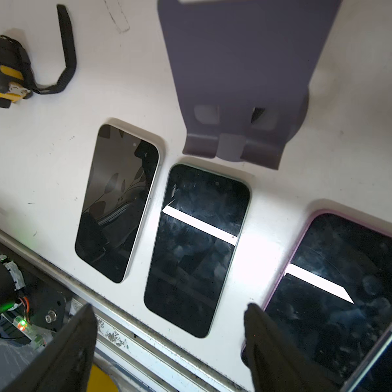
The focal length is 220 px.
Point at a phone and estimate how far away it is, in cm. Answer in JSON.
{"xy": [196, 247], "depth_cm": 19.6}
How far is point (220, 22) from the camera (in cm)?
7.8
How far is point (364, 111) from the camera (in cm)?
14.3
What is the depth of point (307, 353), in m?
0.172
